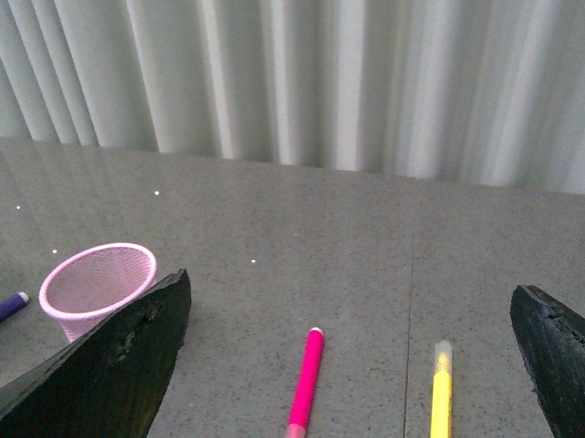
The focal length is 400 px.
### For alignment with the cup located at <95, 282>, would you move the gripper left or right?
The answer is left.

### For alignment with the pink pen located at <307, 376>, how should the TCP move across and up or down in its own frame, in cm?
The gripper should go 1.9 cm left and 23.0 cm down.

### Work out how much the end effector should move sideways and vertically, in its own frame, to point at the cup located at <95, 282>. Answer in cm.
In the gripper's own frame, pointing the fingers straight at the cup located at <95, 282> calls for a shift of 21.4 cm left and 17.5 cm down.

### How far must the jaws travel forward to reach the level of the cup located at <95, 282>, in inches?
I'd say 7.9 in.

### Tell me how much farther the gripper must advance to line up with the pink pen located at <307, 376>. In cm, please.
14.5 cm.

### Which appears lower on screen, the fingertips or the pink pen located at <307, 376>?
The pink pen located at <307, 376> is lower in the frame.

